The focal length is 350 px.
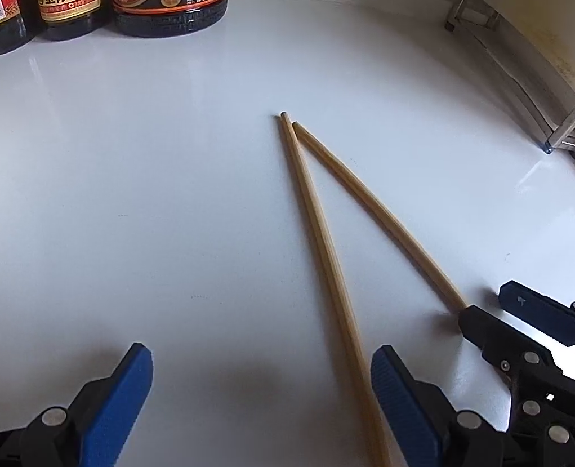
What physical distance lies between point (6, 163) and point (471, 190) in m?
0.30

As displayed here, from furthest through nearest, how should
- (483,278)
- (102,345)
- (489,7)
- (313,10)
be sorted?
(489,7)
(313,10)
(483,278)
(102,345)

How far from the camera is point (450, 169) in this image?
0.703 ft

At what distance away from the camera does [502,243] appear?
0.631 feet

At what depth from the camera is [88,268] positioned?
0.14 metres

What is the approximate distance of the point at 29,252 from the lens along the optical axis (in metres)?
0.13

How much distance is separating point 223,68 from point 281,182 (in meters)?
0.11

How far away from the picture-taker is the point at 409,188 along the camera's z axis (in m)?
0.20

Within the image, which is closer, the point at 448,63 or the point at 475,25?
the point at 448,63

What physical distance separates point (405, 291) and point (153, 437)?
0.430ft

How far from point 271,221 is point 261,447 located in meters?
0.10

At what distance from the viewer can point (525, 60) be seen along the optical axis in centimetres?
32.1

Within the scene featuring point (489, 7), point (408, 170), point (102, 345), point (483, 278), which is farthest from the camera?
point (489, 7)

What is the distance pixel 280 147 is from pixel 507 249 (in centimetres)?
15.7

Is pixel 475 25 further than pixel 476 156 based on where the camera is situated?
Yes

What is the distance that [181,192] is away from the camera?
0.541ft

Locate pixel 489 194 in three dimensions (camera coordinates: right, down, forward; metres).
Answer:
(0.142, -0.030, 0.212)

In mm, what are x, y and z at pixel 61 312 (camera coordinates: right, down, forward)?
(-98, 33, 124)

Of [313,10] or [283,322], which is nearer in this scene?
[283,322]

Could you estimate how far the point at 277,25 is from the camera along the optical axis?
0.27m

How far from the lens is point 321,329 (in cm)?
14.4

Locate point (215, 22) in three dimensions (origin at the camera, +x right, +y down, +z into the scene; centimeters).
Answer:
(-5.9, -18.6, 25.6)

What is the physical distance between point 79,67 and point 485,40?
428mm
